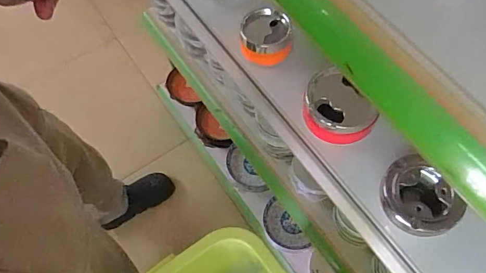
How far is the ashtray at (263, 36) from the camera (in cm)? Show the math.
Opposite edges: (266, 7), (266, 66)
True size ≈ 9.9 cm
Size in the image = 66 - 7 = 59 px
Focal length ≈ 400 px
Depth = focal length * true size / size in the image = 400 * 9.9 / 59 = 67.1 cm
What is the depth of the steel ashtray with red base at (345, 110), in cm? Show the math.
Opposite edges: (309, 81), (365, 137)
True size ≈ 12.0 cm
Size in the image = sqrt((365 - 309)^2 + (137 - 81)^2) = 79 px
Depth = focal length * true size / size in the image = 400 * 12.0 / 79 = 60.8 cm
